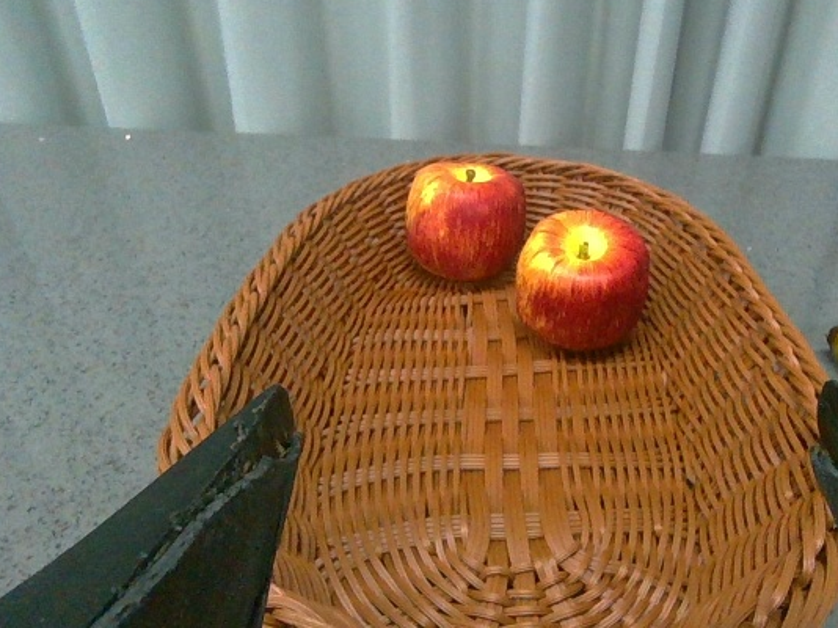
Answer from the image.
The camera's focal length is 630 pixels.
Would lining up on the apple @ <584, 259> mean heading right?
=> Yep
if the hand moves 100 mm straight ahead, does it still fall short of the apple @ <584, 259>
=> Yep
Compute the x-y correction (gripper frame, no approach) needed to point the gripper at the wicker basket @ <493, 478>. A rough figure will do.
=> Left: 1 cm, then down: 14 cm
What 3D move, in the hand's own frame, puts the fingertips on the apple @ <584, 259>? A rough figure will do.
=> Right: 4 cm, then down: 8 cm, then forward: 18 cm
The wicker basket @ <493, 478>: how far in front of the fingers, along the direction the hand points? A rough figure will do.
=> 10 cm
